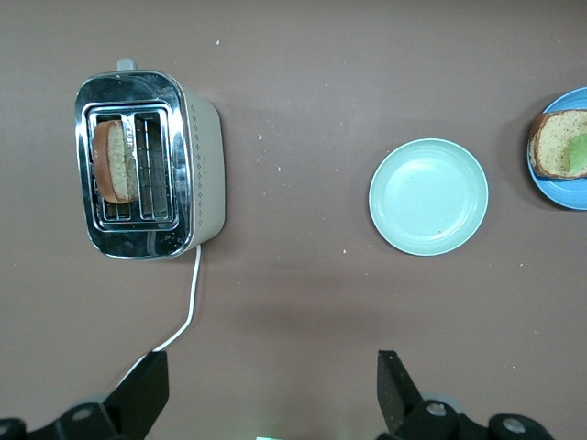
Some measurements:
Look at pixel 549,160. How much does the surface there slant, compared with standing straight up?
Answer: 84°
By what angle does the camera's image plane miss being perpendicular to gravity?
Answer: 8°
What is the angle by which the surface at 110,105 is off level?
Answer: 2°
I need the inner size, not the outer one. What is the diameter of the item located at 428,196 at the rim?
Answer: 18.2 centimeters
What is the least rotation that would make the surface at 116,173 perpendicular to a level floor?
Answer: 11°
